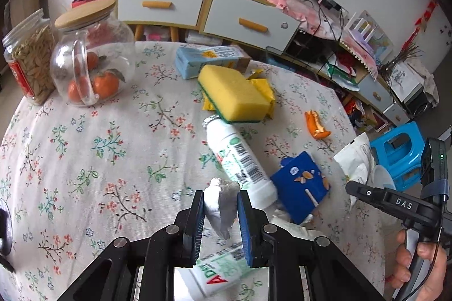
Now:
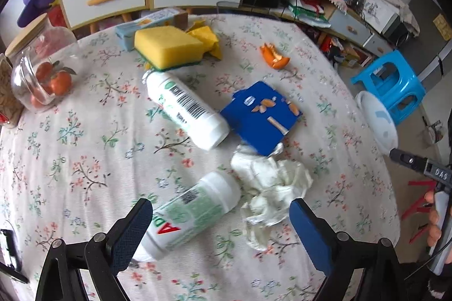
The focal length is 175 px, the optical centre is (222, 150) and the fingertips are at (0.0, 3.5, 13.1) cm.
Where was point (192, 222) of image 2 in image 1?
[237, 277]
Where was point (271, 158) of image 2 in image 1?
[304, 227]
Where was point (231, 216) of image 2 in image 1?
[259, 270]
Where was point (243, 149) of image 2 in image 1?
[282, 214]
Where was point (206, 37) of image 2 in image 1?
[264, 92]
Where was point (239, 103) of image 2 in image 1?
[286, 172]
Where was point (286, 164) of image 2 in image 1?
[314, 234]
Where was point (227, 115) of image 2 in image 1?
[275, 181]
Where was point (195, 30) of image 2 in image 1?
[254, 79]
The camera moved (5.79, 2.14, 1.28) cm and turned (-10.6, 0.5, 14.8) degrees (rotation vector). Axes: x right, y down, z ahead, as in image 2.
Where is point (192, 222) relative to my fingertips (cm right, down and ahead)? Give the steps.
Match in image 1: (237, 277)
Lens distortion: too large to triangulate
Depth by eye: about 12.1 cm
Right of the camera: about -2.3 cm
Down from the camera: about 5.4 cm
Offset = (right, down, depth) - fingertips = (-2.3, 5.4, 12.1) - (0.0, 3.5, 13.1) = (-2.3, 1.9, -1.0) cm
Is that point where the fingertips would close? maybe
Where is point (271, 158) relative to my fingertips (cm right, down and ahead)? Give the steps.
Match in image 1: (304, 227)
Lens distortion: too large to triangulate
Depth by eye: about 16.3 cm
Right of the camera = (x - centre x) * depth / focal length = (271 - 222) * 16.3 / 175 = 4.6 cm
Down from the camera = (y - centre y) * depth / focal length = (158 - 150) * 16.3 / 175 = 0.7 cm
Offset = (right, down, depth) - fingertips = (4.6, 0.7, 16.3) - (0.0, 3.5, 13.1) = (4.6, -2.8, 3.2) cm
Is that point where the fingertips would close? no
